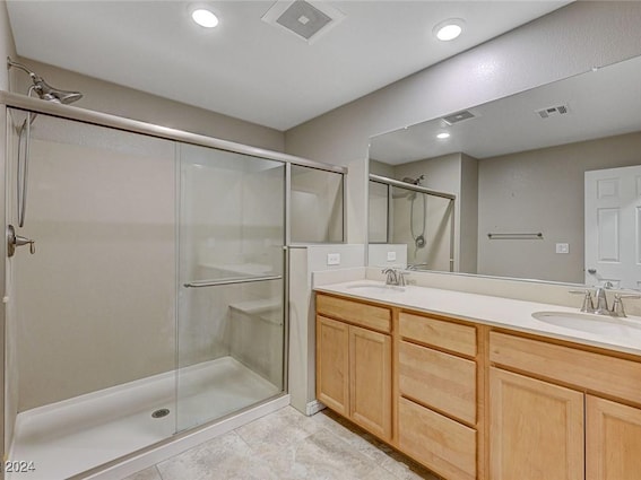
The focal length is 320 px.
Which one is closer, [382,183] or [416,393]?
[416,393]

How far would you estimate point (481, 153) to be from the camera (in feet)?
6.35

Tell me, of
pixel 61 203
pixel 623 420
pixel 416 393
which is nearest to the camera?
pixel 623 420

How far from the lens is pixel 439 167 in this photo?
215 centimetres

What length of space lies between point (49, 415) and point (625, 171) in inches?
145

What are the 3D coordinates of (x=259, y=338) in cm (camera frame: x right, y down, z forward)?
(-46, 75, 244)

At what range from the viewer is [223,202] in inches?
88.5

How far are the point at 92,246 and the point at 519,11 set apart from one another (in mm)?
3101

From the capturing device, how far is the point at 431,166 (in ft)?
7.19

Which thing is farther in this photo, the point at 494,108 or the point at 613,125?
the point at 494,108

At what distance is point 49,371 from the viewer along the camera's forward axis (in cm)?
227

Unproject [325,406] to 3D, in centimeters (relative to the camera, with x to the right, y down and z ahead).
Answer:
(4, 118, 225)

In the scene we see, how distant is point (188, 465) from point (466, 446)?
1.44 meters

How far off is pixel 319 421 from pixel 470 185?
184 centimetres

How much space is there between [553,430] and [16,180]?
283cm

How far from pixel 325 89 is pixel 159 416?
8.88 feet

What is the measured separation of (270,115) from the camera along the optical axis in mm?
3060

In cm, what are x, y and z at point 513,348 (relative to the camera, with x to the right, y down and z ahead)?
(78, 43, 124)

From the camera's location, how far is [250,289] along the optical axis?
2392mm

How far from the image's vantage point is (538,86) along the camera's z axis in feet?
5.43

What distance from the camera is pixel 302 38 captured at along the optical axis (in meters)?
1.90

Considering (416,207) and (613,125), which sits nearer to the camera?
(613,125)

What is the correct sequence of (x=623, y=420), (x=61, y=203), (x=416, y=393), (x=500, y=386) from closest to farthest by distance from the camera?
(x=623, y=420) < (x=500, y=386) < (x=416, y=393) < (x=61, y=203)
